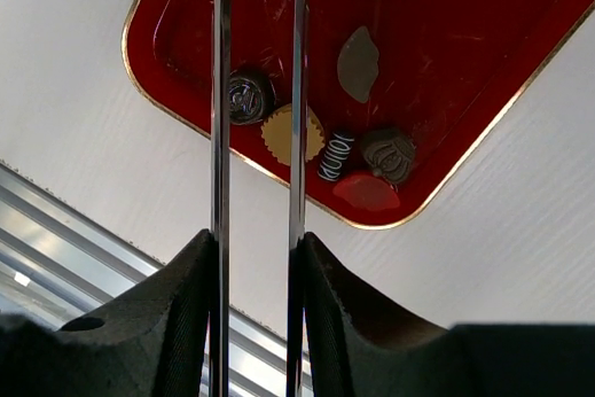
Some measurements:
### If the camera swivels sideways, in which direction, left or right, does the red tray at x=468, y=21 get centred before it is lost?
right

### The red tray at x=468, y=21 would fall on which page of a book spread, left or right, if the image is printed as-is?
right

